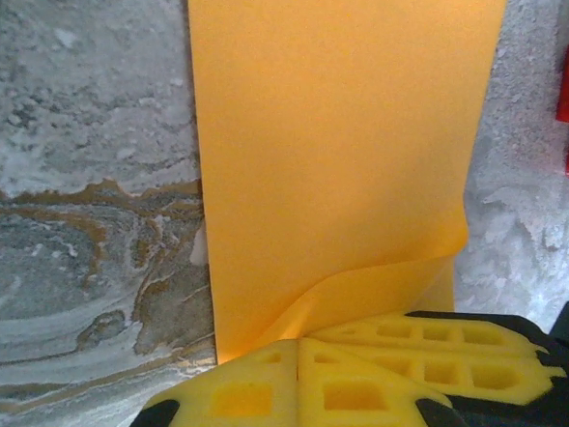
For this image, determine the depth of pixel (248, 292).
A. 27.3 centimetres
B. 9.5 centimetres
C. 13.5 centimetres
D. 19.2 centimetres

B

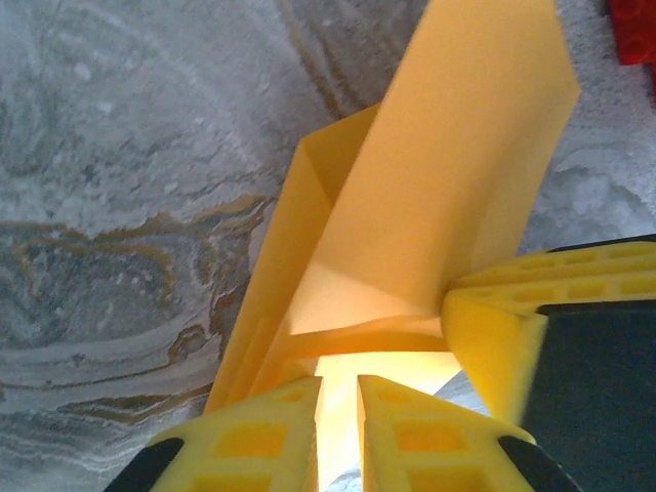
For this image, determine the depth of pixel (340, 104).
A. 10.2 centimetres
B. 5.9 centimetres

A

